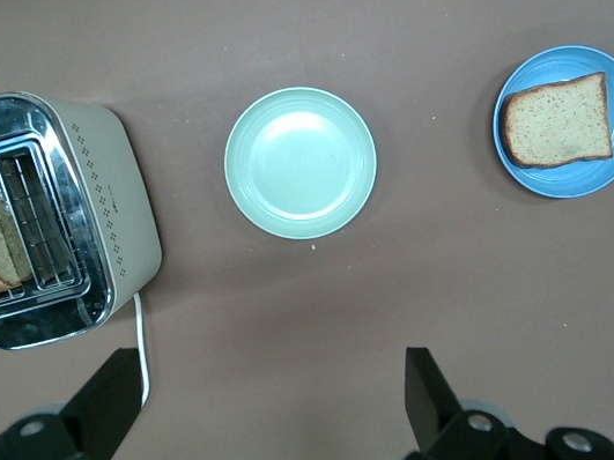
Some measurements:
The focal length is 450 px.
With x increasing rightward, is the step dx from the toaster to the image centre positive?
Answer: yes
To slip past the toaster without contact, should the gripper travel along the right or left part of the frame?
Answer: right
